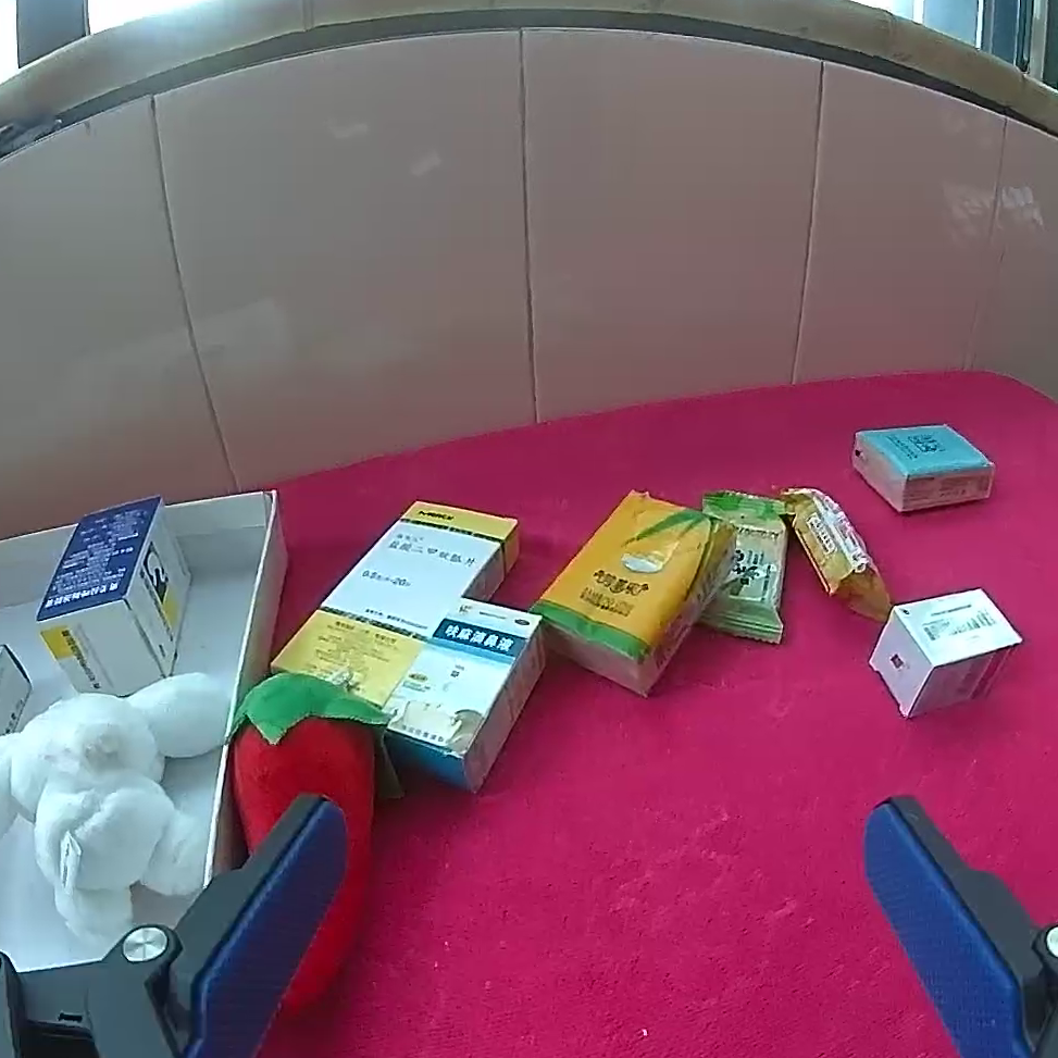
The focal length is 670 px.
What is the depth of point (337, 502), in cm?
35.7
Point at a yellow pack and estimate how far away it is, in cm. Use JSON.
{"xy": [639, 583], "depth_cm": 25.2}
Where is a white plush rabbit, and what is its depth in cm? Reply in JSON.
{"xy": [83, 770], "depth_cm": 15.1}
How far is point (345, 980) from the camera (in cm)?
17.2
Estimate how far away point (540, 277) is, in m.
0.358
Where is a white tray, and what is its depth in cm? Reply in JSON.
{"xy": [228, 563], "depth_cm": 30.3}
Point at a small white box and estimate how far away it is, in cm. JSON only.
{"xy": [941, 651], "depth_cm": 22.8}
